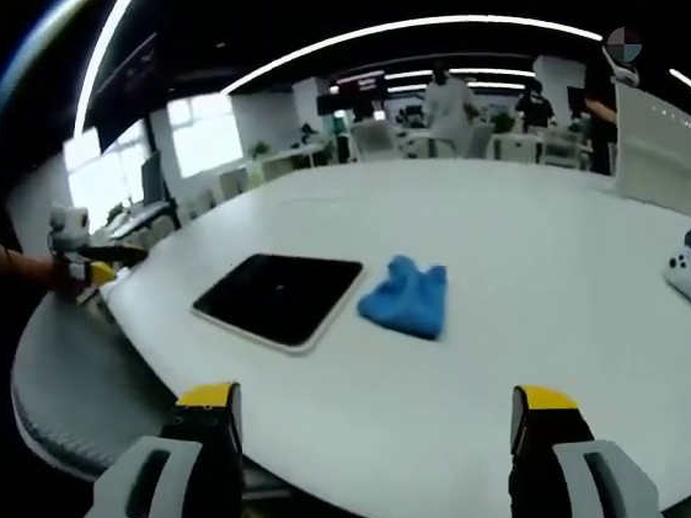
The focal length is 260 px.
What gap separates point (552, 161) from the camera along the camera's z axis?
2152 millimetres

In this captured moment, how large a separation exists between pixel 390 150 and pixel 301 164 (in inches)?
101.51

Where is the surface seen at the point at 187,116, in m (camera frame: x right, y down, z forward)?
(-3.242, -2.909, 3.946)

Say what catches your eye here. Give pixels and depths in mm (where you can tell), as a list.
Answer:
- cloth (406, 298): 254 mm
- mirror (278, 298)

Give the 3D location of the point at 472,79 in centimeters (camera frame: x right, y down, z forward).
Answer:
(267.6, -401.4, 416.9)

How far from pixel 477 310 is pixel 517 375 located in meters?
0.088

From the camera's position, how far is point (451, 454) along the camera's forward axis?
12.5 centimetres

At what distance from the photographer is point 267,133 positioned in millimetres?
5407

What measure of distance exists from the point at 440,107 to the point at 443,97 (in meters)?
0.109

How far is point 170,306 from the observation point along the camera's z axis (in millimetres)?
365

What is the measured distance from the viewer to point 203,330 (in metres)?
0.296

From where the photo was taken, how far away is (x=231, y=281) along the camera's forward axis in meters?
0.387

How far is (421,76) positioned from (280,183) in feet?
18.265

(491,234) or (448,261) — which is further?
(491,234)

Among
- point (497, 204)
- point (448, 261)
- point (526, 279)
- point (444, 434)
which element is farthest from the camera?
point (497, 204)

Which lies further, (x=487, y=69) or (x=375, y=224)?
(x=487, y=69)

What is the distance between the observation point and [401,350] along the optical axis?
0.219m

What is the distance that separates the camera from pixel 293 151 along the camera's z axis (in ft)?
13.403
